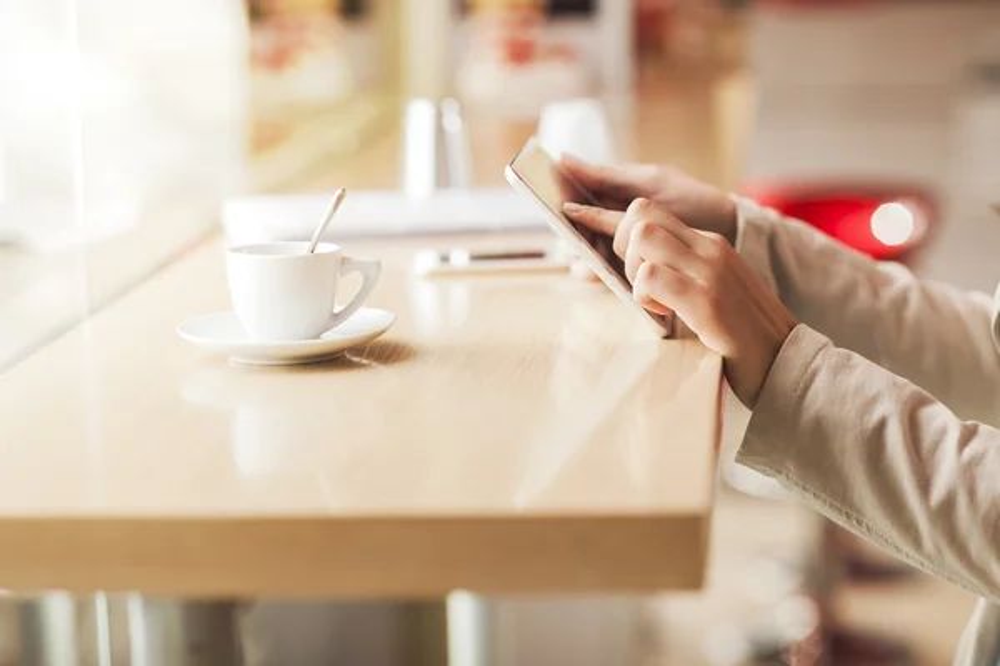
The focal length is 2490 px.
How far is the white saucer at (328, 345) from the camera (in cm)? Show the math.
Edges: (176, 331), (392, 324)
Real size across the view ≈ 13.7 cm
Apparent size = √((392 − 176)² + (331 − 324)²) = 216 px
Distance = focal length × real size ÷ apparent size = 2490 × 13.7 ÷ 216 = 157.9 cm
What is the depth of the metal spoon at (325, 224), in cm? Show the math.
Edges: (343, 188), (308, 253)
Real size across the view ≈ 4.8 cm
Apparent size = √((343 − 308)² + (253 − 188)²) = 74 px
Distance = focal length × real size ÷ apparent size = 2490 × 4.8 ÷ 74 = 161.5 cm
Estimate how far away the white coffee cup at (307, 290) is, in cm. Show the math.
Edges: (226, 271), (380, 271)
Real size across the view ≈ 9.7 cm
Apparent size = 380 − 226 = 154 px
Distance = focal length × real size ÷ apparent size = 2490 × 9.7 ÷ 154 = 156.8 cm
